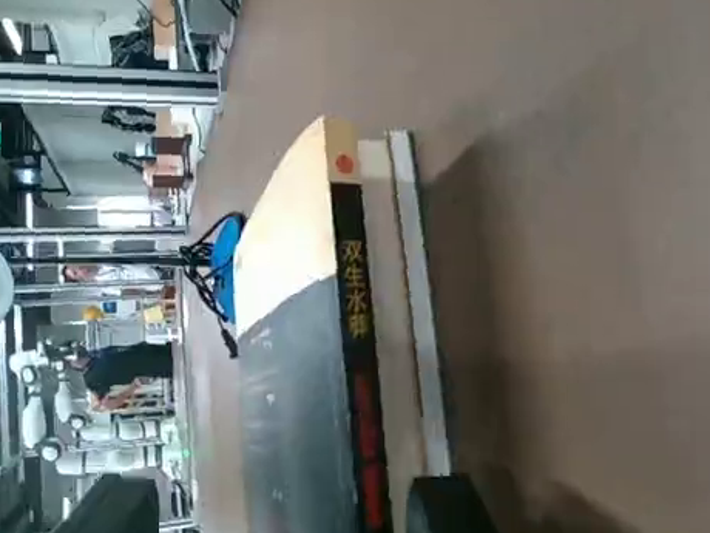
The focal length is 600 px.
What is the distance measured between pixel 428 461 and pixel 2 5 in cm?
685.6

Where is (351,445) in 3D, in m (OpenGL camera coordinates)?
(-0.001, -0.049, -0.162)

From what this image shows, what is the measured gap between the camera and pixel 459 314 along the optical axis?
20.9 cm

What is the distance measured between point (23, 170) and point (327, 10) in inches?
245.40

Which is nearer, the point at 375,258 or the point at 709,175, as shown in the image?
the point at 709,175

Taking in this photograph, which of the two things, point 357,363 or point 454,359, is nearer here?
point 357,363

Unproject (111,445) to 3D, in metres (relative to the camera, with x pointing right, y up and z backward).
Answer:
(-1.423, -1.049, -3.366)

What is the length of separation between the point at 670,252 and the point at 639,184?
17 mm

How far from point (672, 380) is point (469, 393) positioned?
0.278ft

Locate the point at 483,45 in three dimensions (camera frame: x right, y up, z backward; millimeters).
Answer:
(40, 69, -193)

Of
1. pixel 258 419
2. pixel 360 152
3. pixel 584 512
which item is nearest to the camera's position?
pixel 584 512

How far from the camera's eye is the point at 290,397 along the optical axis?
208mm

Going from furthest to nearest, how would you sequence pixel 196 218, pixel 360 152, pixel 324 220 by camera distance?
pixel 196 218, pixel 360 152, pixel 324 220

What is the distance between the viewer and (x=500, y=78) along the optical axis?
18.5 cm

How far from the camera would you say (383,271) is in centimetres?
22.5

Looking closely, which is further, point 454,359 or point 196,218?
point 196,218

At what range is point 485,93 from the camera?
7.57 inches

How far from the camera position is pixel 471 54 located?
0.200 meters

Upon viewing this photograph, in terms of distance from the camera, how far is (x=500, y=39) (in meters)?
0.184

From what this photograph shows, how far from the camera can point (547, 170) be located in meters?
0.164

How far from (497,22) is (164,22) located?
71.12 inches

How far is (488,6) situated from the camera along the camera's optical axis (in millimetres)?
190

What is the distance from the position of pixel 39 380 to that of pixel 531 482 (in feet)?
11.783
